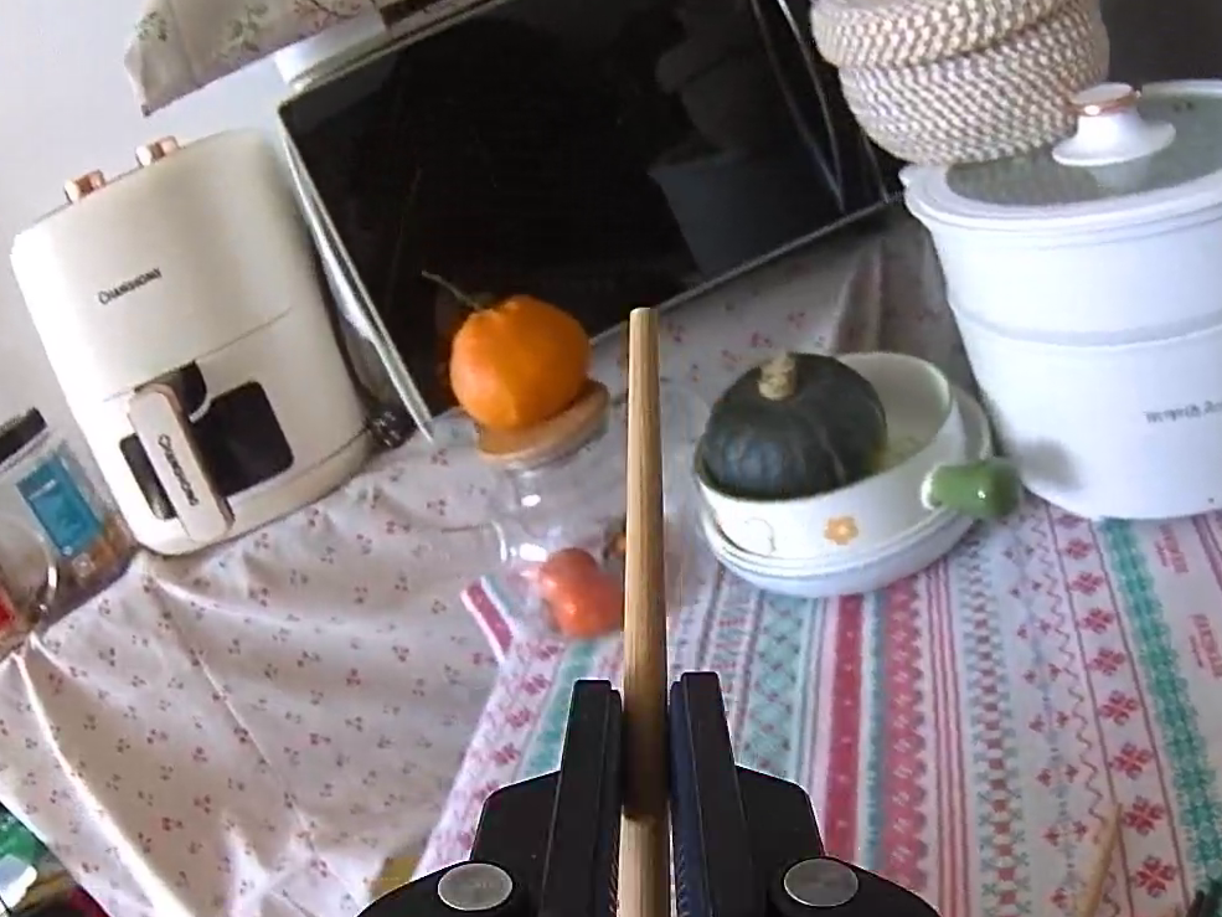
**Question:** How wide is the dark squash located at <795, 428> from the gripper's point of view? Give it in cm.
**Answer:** About 9.9cm.

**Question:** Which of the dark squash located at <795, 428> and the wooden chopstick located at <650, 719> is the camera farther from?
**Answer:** The dark squash.

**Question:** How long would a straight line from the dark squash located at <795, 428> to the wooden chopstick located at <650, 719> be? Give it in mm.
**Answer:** About 364mm.

